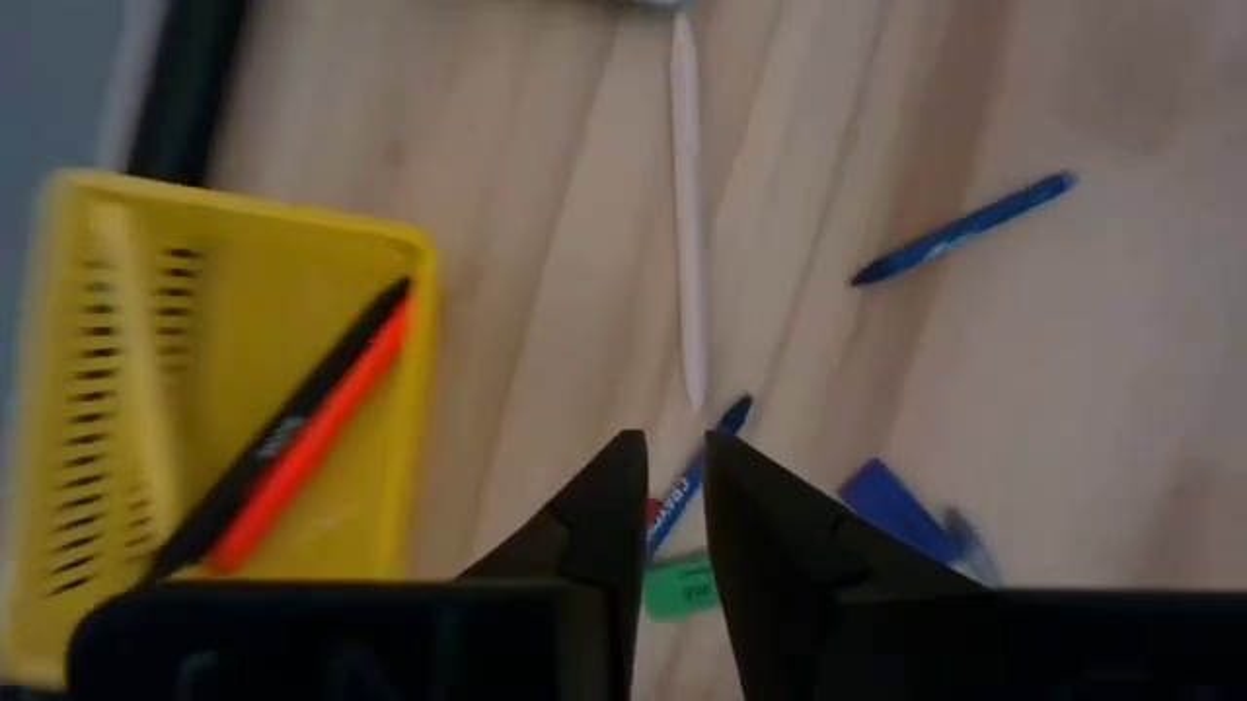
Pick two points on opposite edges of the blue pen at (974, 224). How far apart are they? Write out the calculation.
Physical size ≈ 9.1 cm
Edges: (851, 286), (1073, 175)
Apparent size = √((1073 − 851)² + (286 − 175)²) = 248 px
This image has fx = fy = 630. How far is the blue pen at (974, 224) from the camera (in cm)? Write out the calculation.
Depth = focal length × physical size / apparent size = 630 × 9.1 / 248 = 23.1 cm
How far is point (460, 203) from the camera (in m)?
0.235
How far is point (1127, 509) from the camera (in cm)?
24.4
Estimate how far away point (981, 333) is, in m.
0.240
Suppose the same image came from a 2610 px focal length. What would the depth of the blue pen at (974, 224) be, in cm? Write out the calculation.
Depth = focal length × physical size / apparent size = 2610 × 9.1 / 248 = 95.8 cm
